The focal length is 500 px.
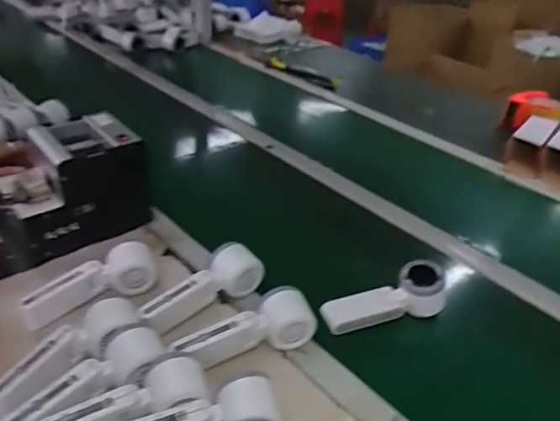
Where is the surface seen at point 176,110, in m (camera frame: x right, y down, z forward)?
(-0.262, -0.254, 1.282)

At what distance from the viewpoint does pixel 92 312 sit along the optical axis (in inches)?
21.30

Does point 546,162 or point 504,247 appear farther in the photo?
point 504,247

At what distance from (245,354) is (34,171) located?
357 mm

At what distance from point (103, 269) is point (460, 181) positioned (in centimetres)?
98.6

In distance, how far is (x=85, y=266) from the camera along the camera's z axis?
0.606 metres

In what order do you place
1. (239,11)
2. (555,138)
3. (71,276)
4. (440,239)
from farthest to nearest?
(239,11) → (555,138) → (440,239) → (71,276)

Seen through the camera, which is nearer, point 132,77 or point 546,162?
point 546,162

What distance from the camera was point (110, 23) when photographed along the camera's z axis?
4.362 feet

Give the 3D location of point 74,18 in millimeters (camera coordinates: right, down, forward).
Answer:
(-526, -491, 1286)

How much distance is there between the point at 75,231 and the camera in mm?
673

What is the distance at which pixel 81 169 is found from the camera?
0.635 metres

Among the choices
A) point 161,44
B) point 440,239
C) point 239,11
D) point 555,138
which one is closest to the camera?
point 440,239

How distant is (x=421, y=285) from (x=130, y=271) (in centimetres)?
36.7

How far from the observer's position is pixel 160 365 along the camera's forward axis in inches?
19.75

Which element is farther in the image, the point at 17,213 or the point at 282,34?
the point at 282,34

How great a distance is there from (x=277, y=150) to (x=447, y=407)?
0.551 metres

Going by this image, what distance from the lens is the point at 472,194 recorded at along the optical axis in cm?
129.2

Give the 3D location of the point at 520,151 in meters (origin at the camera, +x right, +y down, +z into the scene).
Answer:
(0.485, -0.120, 1.016)

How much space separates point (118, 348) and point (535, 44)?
89.58 inches

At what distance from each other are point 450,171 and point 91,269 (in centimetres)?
97.9

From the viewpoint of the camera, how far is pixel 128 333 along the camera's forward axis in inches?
20.75

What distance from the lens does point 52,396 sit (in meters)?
0.469
